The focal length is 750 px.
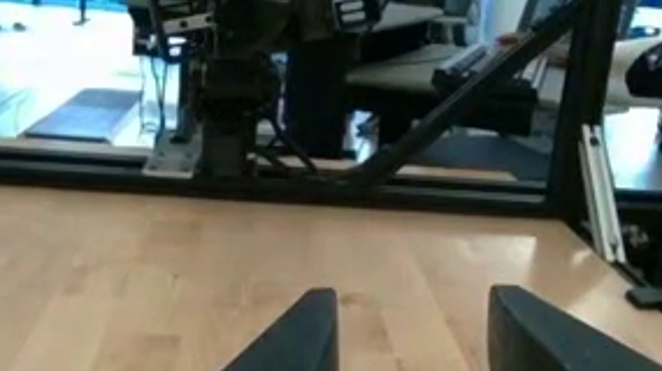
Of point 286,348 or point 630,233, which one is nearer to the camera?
point 286,348

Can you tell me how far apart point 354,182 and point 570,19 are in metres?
0.27

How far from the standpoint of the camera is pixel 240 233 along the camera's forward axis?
0.68 meters

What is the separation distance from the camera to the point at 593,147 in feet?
2.49

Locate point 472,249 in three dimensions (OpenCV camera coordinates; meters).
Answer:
(0.130, 0.059, 0.689)

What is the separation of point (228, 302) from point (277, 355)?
0.47m

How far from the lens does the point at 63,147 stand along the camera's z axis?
32.15 inches

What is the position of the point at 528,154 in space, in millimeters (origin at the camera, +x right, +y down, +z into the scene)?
(284, -45, 1080)

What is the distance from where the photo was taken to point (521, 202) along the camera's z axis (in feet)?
2.60

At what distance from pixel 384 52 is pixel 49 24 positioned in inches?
164.78

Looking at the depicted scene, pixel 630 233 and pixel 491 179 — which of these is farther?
pixel 491 179

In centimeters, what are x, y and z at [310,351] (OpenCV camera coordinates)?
(-0.2, 1.8, 8.3)

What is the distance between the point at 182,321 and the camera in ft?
1.69

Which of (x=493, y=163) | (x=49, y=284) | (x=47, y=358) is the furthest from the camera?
(x=493, y=163)

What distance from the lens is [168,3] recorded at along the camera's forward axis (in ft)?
1.87

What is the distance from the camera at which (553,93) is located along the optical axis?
1044 millimetres

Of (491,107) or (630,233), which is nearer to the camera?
(630,233)

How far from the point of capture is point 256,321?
1.714 ft

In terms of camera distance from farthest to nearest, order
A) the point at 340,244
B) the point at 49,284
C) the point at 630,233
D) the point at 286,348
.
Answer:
the point at 630,233
the point at 340,244
the point at 49,284
the point at 286,348

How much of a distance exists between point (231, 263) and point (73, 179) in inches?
9.18

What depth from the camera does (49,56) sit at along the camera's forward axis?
4926 mm

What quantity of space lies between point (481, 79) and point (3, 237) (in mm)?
469

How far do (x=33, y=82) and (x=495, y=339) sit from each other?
460.0 centimetres
